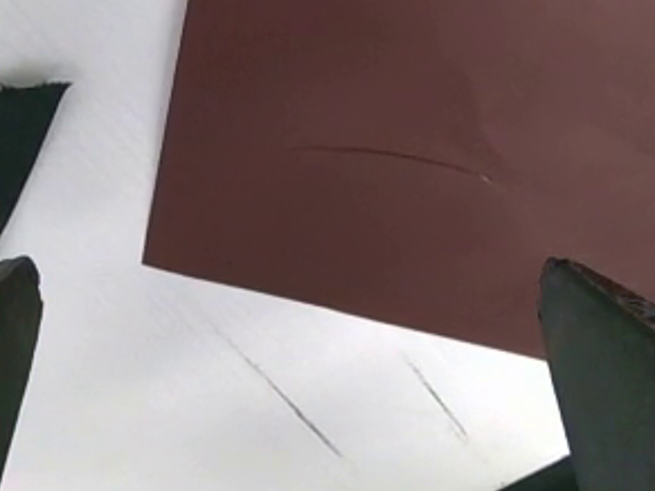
- Is the surface at (491, 12) less than 20 in from the camera? Yes or no?
- yes
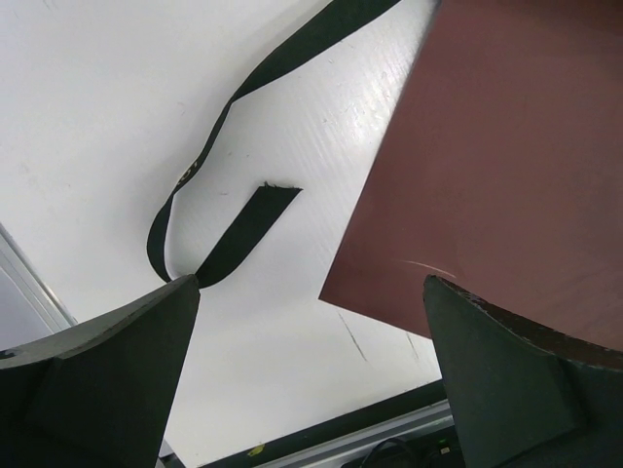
- Is the surface at (280, 149) less than 6 in from the camera? Yes or no?
- no
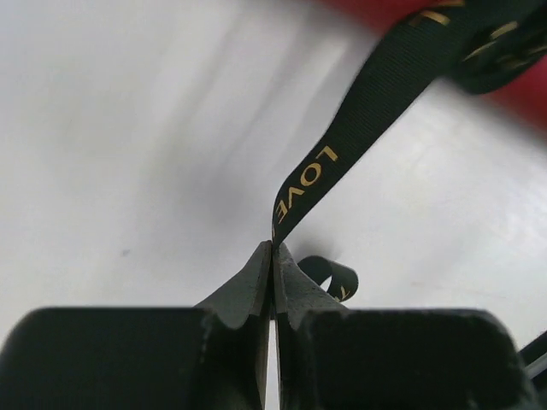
- Is the surface at (520, 170) less than 10 in from the camera? Yes or no?
- yes
